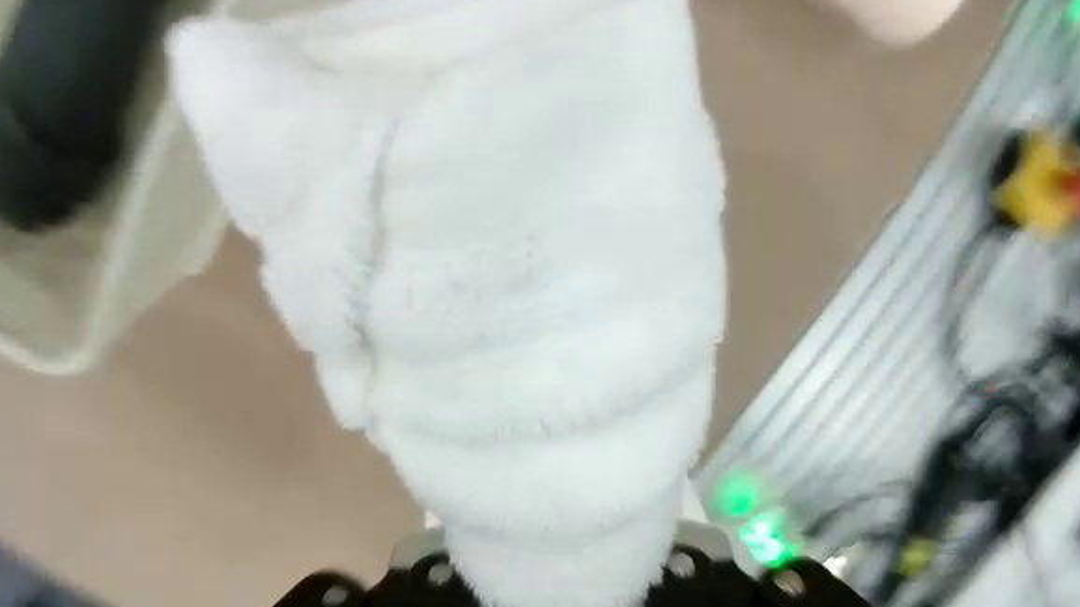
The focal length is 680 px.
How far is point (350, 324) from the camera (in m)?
0.082
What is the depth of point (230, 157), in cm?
7.8
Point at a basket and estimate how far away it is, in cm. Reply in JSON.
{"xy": [133, 264], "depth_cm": 21.4}
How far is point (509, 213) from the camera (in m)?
0.075
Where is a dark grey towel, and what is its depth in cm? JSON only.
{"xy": [94, 21], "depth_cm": 22.0}
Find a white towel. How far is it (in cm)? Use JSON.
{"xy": [518, 256], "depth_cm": 7.6}
